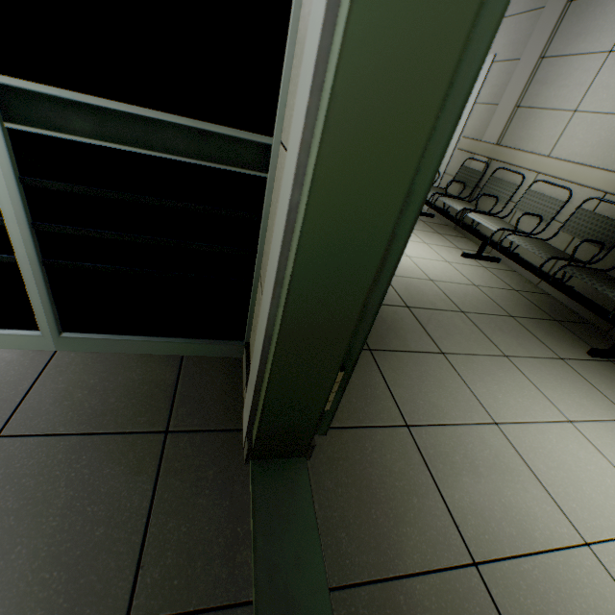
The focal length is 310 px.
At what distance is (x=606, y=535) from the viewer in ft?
3.82

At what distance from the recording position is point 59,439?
40.0 inches

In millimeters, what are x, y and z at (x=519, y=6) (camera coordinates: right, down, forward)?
(2706, -3848, 3928)

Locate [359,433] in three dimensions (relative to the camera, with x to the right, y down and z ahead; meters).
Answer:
(0.22, 0.53, 1.29)

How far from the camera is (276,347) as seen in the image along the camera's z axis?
31.1 inches

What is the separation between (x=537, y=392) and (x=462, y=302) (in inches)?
38.2

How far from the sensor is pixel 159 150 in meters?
0.97

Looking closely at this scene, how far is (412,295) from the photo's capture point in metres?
2.50

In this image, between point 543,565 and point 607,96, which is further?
point 607,96

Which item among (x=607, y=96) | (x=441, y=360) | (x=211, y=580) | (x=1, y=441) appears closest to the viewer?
(x=211, y=580)

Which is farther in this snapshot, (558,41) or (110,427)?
(558,41)

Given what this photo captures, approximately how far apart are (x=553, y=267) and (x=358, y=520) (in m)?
3.50

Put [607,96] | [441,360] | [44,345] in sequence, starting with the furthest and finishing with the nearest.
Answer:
1. [607,96]
2. [441,360]
3. [44,345]

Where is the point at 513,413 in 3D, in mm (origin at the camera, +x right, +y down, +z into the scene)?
(1076, 554, 1605)

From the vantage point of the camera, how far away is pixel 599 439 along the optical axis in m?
1.59

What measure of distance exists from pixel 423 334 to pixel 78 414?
6.10ft

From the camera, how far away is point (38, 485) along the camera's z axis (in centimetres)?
90

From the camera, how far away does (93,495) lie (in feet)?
2.99

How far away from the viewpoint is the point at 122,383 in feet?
4.07

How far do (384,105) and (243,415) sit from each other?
43.3 inches

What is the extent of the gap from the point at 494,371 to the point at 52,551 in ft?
6.94

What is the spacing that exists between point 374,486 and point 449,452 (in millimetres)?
415

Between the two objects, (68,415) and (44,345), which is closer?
(68,415)
